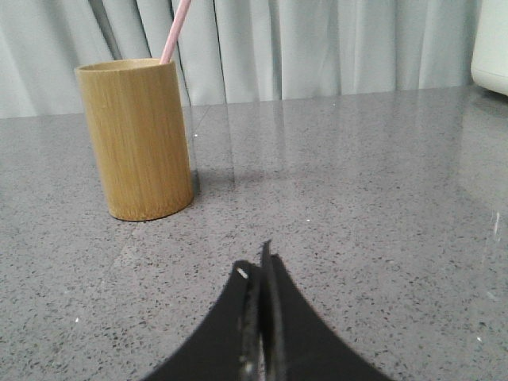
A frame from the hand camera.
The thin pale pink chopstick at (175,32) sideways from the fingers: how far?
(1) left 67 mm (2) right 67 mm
(1) left 67 mm
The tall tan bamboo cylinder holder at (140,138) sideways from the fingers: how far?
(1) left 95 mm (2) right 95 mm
(1) left 95 mm
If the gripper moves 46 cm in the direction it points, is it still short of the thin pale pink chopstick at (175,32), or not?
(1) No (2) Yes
(1) No
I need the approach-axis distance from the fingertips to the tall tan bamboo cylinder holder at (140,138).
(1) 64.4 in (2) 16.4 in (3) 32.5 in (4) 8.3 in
(4) 8.3 in
